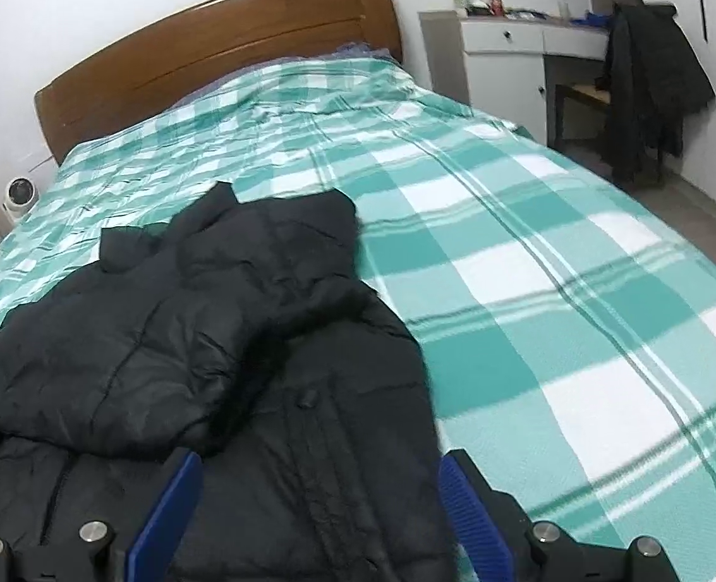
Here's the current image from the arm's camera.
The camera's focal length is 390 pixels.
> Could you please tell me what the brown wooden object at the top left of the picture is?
A bed headboard
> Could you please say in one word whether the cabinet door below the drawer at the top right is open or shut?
Shut
> Give the depth of the green-and-white checked bedspread at (546, 302) relative to the camera. In inches, please. Round it.
12
> Estimate the real-world distance between the chair at (594, 94) and the black quilted puffer jacket at (213, 389). In inches, please. Round it.
80
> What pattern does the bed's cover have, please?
Green-and-white plaid
> Can you see whether the white desk at (509, 48) or the black quilted puffer jacket at (213, 389) is farther from the camera?
white desk
